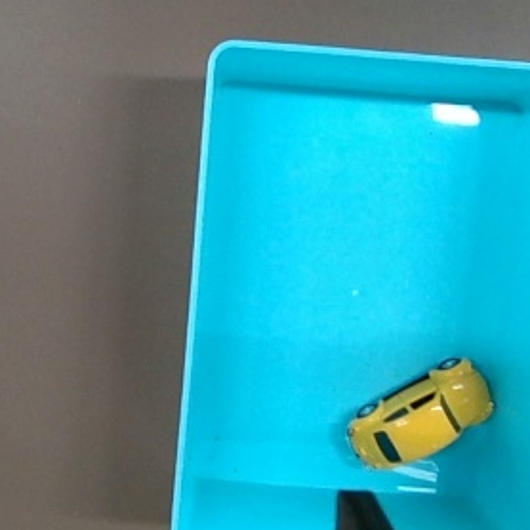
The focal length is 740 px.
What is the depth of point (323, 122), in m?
0.534
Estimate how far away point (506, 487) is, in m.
0.506
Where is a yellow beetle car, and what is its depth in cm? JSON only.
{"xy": [422, 416], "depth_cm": 51.3}
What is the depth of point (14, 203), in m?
0.540
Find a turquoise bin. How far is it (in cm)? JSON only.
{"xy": [401, 206], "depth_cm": 53.9}
